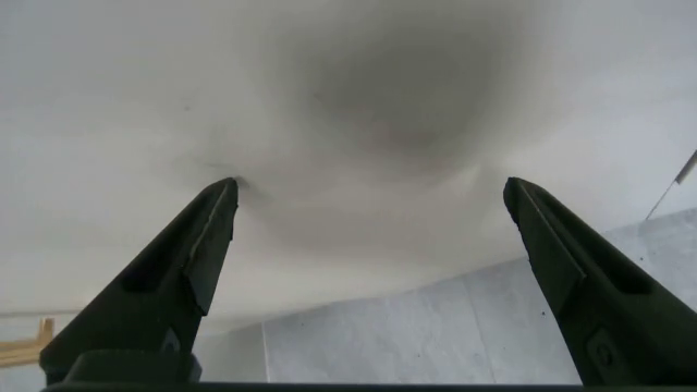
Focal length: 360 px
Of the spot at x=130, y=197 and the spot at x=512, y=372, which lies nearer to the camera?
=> The spot at x=130, y=197
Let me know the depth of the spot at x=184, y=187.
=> 14.6 centimeters
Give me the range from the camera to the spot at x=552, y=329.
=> 57.7 centimeters
